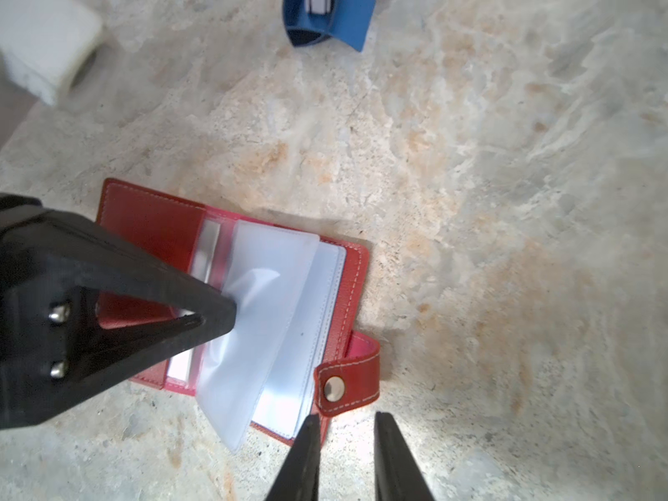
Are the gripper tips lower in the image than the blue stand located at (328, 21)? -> yes
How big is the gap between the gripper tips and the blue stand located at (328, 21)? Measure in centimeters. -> 18.2 cm
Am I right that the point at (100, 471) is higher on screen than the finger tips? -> no
